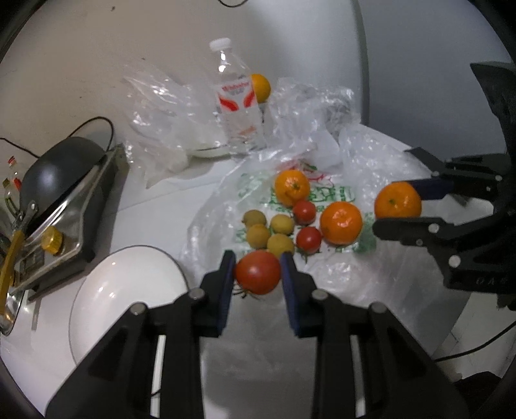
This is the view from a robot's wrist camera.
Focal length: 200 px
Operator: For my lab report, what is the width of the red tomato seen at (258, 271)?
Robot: ~27 millimeters.
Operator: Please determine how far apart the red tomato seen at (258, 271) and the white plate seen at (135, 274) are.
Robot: ~171 millimeters.
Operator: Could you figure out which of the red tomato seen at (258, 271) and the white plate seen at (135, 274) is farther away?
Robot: The white plate.
